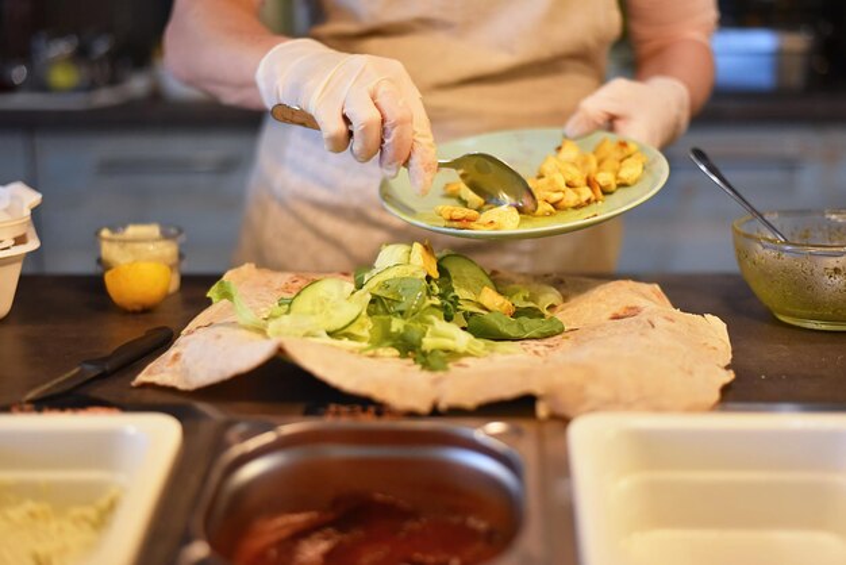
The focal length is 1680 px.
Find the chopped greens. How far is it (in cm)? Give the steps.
Location: (411, 308)
Opposite edges: (208, 295), (554, 308)
Size in pixels = √((554 − 208)² + (308 − 295)²) = 346 px
Real size ≈ 24.2 cm
Depth = focal length × real size ÷ size in pixels = 1680 × 24.2 ÷ 346 = 117.5 cm
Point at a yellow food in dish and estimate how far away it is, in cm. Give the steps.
Location: (554, 184)
Opposite edges: (443, 219), (643, 154)
Size in pixels = √((643 − 443)² + (219 − 154)²) = 210 px
Real size ≈ 16.4 cm
Depth = focal length × real size ÷ size in pixels = 1680 × 16.4 ÷ 210 = 131.2 cm
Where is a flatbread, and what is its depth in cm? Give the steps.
Location: (552, 371)
Opposite edges: (162, 354), (730, 358)
Size in pixels = √((730 − 162)² + (358 − 354)²) = 568 px
Real size ≈ 37.4 cm
Depth = focal length × real size ÷ size in pixels = 1680 × 37.4 ÷ 568 = 110.6 cm
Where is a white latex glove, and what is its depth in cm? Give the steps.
Location: (354, 103)
Opposite edges: (269, 52), (437, 162)
Size in pixels = √((437 − 269)² + (162 − 52)²) = 201 px
Real size ≈ 14.9 cm
Depth = focal length × real size ÷ size in pixels = 1680 × 14.9 ÷ 201 = 124.5 cm
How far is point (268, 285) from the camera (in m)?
1.286
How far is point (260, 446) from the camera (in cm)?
104.4
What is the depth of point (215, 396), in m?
1.119
